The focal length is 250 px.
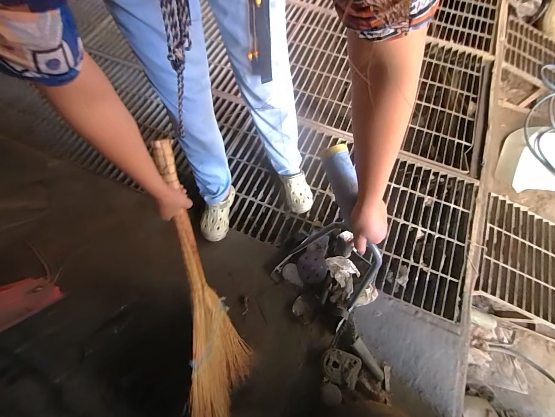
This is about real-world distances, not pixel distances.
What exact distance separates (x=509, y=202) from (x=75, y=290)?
187.6 centimetres

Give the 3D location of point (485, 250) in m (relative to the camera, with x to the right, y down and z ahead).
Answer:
(0.886, 0.181, 1.056)

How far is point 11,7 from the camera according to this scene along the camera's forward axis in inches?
8.01

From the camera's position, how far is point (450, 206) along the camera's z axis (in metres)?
1.102

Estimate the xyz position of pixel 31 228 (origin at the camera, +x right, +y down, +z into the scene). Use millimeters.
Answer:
(-960, 77, 963)

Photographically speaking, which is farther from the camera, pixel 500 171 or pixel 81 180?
pixel 500 171

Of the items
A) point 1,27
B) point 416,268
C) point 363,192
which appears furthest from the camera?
point 416,268

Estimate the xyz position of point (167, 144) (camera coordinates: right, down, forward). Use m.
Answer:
(-0.249, -0.144, 0.560)

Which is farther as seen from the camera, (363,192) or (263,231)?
(263,231)

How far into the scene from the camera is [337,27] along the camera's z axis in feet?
4.937

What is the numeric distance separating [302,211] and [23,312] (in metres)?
1.000

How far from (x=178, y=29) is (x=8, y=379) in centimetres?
103.9

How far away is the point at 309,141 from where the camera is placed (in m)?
1.240

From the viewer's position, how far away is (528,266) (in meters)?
1.062

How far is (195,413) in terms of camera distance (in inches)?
23.94

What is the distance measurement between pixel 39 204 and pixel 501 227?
6.758 ft

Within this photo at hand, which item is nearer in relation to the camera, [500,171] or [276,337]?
[276,337]

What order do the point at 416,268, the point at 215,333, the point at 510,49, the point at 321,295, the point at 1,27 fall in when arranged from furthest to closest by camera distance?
the point at 510,49 > the point at 416,268 > the point at 321,295 > the point at 215,333 > the point at 1,27

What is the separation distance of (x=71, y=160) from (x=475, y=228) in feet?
5.965

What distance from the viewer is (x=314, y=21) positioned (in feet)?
5.122

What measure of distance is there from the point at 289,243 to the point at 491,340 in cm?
104.1

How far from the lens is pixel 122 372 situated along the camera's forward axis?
0.806 metres

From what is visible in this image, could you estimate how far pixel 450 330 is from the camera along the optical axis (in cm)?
89.5
